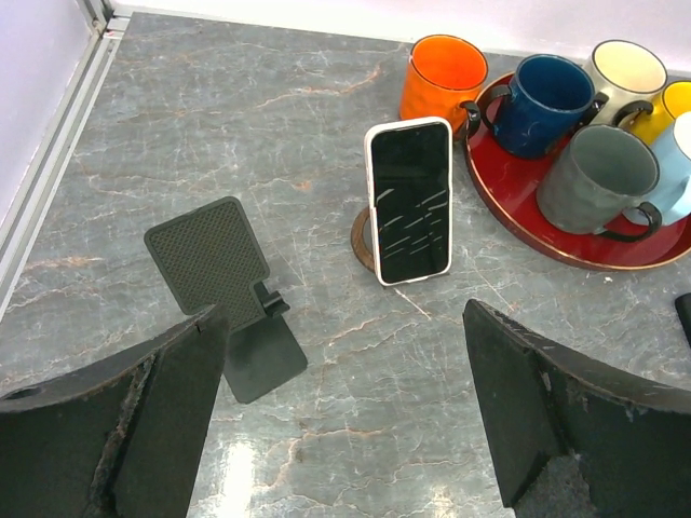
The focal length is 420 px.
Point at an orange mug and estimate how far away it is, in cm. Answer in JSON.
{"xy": [447, 67], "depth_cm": 49.2}
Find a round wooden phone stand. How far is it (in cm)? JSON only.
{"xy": [361, 232], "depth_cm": 44.9}
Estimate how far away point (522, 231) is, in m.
0.450
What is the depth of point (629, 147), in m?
0.431
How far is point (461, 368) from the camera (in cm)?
40.1
